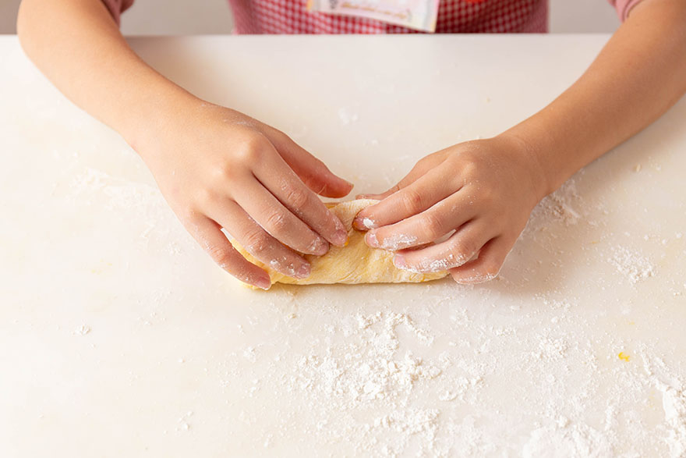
How long is the dough located at (348, 258), measured along its longest visible side? Reply in plain English.

About 14.5 cm.

What depth does the camera see the dough located at (348, 258) at? Reply in plain English.

Depth: 65.8 cm.

